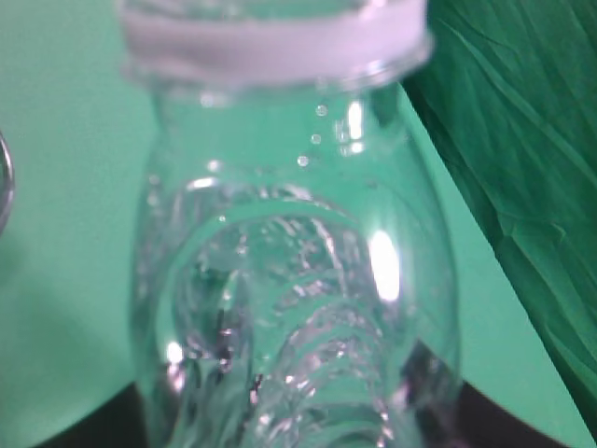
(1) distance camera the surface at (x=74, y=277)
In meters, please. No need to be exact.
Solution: I'd estimate 0.19 m.
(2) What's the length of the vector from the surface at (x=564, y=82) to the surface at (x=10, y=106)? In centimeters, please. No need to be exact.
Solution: roughly 37 cm
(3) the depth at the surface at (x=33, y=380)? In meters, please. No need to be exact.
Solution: I'd estimate 0.17 m.
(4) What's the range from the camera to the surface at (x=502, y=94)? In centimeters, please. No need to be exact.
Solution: It's 38 cm away.
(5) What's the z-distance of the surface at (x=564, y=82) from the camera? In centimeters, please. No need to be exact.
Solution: Looks like 35 cm.
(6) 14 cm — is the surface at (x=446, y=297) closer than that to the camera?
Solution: no
